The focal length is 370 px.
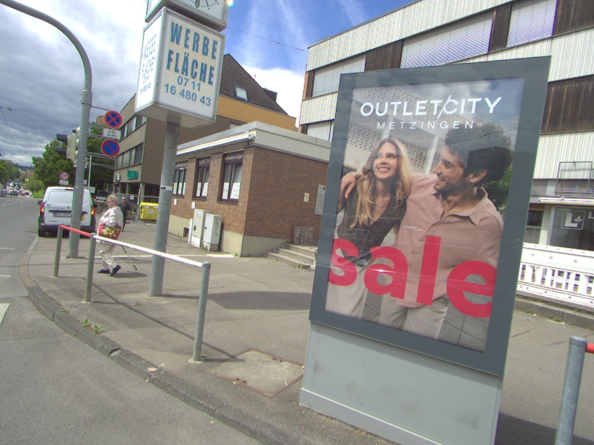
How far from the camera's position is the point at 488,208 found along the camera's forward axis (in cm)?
242

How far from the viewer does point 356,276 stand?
2.80 meters

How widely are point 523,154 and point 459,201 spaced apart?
446 mm

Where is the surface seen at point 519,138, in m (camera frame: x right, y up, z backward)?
(1.40, 0.51, -2.35)

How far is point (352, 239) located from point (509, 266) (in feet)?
3.49

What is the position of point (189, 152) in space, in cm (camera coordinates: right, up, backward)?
(-499, 310, -1695)

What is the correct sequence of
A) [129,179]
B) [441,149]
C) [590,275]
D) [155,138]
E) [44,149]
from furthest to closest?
[44,149] → [129,179] → [155,138] → [590,275] → [441,149]

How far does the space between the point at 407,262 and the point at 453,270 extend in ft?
1.02

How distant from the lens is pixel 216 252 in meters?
13.0

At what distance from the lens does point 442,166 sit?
2568 millimetres

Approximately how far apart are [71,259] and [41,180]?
70.5 meters

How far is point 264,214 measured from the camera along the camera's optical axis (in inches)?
479

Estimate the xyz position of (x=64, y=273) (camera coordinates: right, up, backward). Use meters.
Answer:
(-4.66, -0.98, -7.22)

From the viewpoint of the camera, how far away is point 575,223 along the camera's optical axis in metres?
11.2

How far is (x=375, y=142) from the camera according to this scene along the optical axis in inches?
110

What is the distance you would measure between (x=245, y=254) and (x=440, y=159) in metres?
9.84

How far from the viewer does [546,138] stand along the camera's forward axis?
232 cm

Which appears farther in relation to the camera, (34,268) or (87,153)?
(87,153)

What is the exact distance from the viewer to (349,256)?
284 cm

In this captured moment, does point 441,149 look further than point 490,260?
Yes

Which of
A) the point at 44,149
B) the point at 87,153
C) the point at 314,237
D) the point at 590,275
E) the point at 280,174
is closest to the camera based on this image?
the point at 590,275

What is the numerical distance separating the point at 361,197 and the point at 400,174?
1.06ft

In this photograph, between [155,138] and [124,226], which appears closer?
[124,226]
